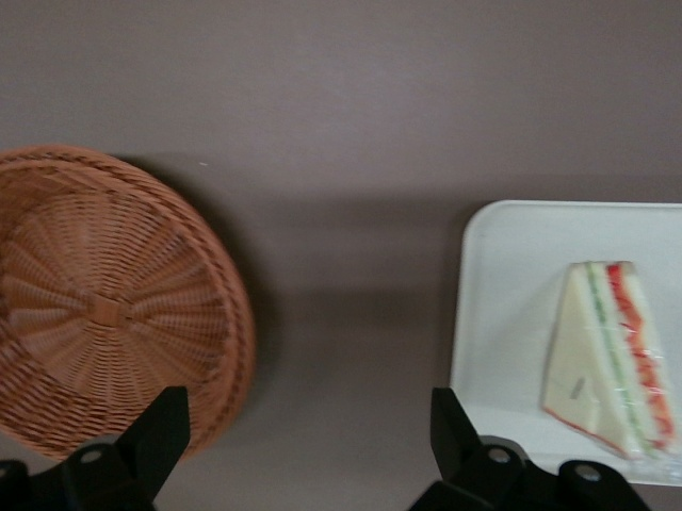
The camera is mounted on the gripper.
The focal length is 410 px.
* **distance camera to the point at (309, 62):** 32.2cm
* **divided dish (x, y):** No divided dish visible
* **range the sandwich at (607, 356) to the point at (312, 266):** 24.1cm
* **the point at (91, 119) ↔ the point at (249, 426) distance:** 31.8cm
